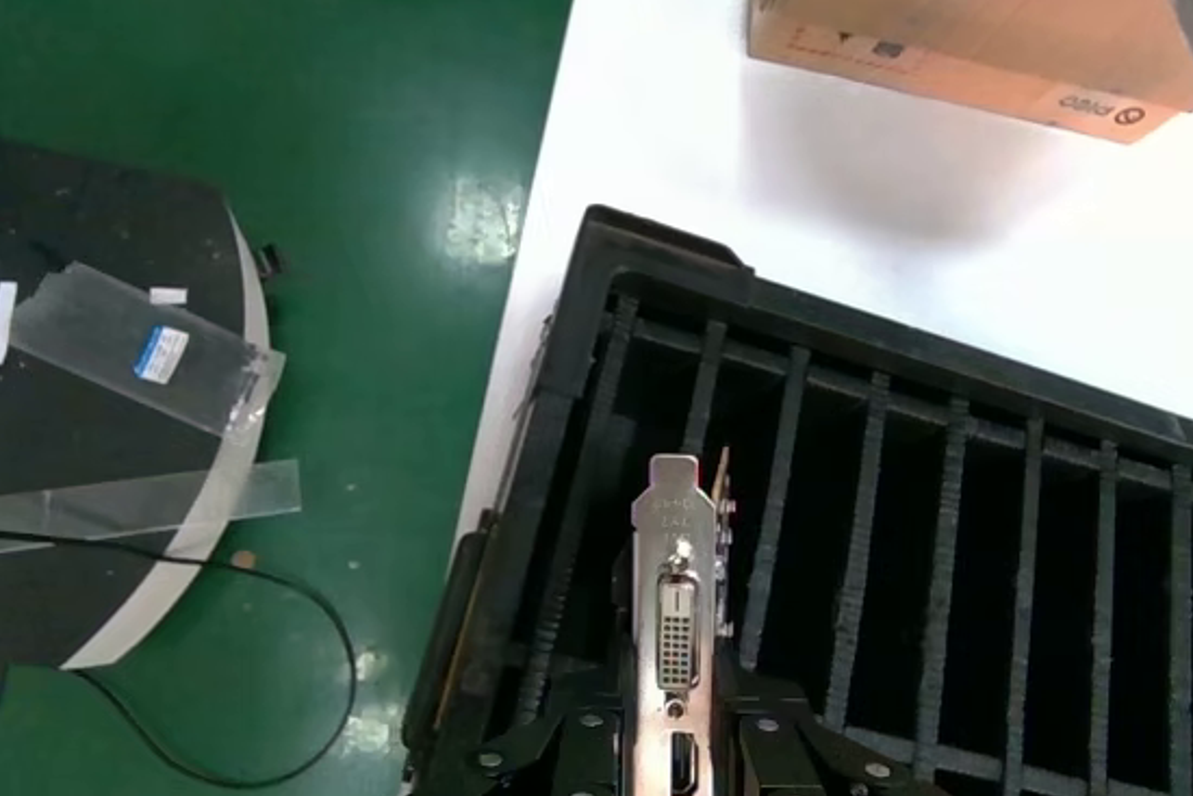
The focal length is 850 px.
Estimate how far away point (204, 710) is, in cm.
98.4
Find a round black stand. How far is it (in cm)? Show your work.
Location: (79, 452)
Opposite edges: (113, 165), (113, 662)
Apparent size = 662 − 165 = 497 px
Real size ≈ 52.1 cm
Depth = focal length × real size ÷ apparent size = 850 × 52.1 ÷ 497 = 89.1 cm
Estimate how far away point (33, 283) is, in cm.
86.2
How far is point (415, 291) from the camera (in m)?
1.205
